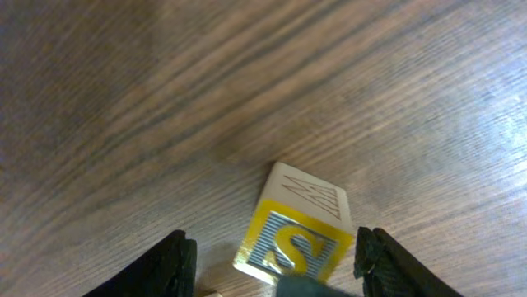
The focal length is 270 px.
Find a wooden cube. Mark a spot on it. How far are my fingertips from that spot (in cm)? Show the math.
Where the fingertips would meet: at (260, 245), depth ≈ 9.5 cm
Wooden cube: at (299, 238), depth ≈ 8.3 cm
Forward = object depth - fingertip depth = 8.3 - 9.5 = -1.2 cm
Right of the fingertips ≈ 1.2 cm
Down from the fingertips ≈ -0.7 cm
Distance = √(forward² + right² + down²) = √((-1.2)² + 1.2² + (-0.7)²) = 1.8 cm
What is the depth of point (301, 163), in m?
0.108
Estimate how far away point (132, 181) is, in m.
0.126
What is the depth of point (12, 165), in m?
0.138
